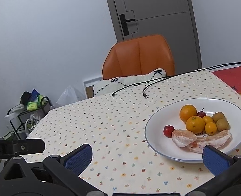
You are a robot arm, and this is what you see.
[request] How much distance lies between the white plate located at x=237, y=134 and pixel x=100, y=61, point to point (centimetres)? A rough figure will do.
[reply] approximately 176 centimetres
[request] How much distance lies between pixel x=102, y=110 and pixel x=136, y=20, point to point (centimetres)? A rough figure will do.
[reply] approximately 142 centimetres
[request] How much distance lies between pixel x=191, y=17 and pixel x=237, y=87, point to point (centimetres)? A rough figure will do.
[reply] approximately 153 centimetres
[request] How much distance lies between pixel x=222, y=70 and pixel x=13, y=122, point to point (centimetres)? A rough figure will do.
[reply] approximately 245 centimetres
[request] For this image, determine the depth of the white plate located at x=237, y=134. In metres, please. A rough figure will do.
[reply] approximately 0.26 metres
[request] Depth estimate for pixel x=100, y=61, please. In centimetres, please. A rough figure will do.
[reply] approximately 190 centimetres
